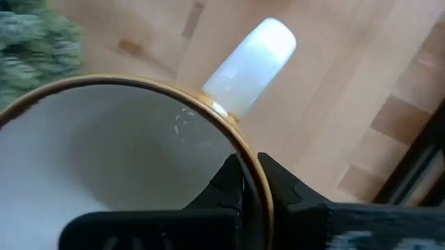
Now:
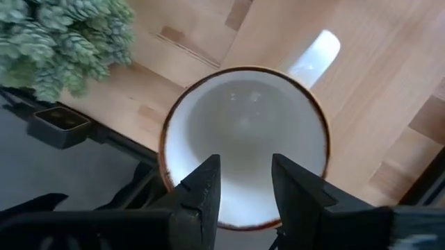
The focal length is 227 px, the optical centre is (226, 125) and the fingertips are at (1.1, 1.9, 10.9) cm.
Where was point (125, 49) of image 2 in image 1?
[74, 68]
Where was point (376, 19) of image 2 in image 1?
[328, 21]
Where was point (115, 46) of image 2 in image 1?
[62, 66]
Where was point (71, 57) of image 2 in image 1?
[9, 81]
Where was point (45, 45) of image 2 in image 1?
out of view
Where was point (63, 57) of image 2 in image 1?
[2, 81]
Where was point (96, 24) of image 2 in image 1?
[36, 46]
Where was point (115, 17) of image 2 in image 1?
[60, 37]
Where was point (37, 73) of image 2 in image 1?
out of view
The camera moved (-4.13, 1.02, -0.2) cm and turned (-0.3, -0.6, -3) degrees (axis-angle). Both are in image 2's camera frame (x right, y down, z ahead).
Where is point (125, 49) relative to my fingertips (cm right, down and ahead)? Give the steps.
In image 1: (74, 68)
Lens distortion: small
With the camera's turn undone = (74, 68) rotated by (0.3, 0.6, 3) degrees = (80, 59)
Parallax in x = 80 − 125 = -45 px
Pixels from centre = 80 − 226 = -146 px
Depth = (focal length × move right − pixels from centre × move ahead) / parallax = (227 × (-4.13) − (-146) × (-0.2)) / (-45) = (-937.51 − 29.2) / (-45) = -966.71 / (-45) = 21.5 cm
Right of the camera ≈ -9.7 cm
Down from the camera ≈ -7.3 cm
Offset = (right, down, depth) − fingertips = (-9.7, -7.3, 21.5) − (1.1, 1.9, 10.9) = (-10.8, -9.2, 10.6) cm
Between the fingers? no
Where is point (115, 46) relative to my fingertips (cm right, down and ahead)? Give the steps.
In image 1: (62, 66)
Lens distortion: small
With the camera's turn undone = (62, 66) rotated by (0.3, 0.6, 3) degrees = (69, 57)
Parallax in x = 69 − 115 = -46 px
Pixels from centre = 69 − 226 = -157 px
Depth = (focal length × move right − pixels from centre × move ahead) / parallax = (227 × (-4.13) − (-157) × (-0.2)) / (-46) = (-937.51 − 31.4) / (-46) = -968.91 / (-46) = 21.1 cm
Right of the camera = (x − centre x) × depth / focal length = (115 − 226) × 21.1 / 227 = -10.3 cm
Down from the camera = (y − centre y) × depth / focal length = (46 − 125) × 21.1 / 227 = -7.3 cm
Offset = (right, down, depth) − fingertips = (-10.3, -7.3, 21.1) − (1.1, 1.9, 10.9) = (-11.4, -9.2, 10.2) cm
Between the fingers? no
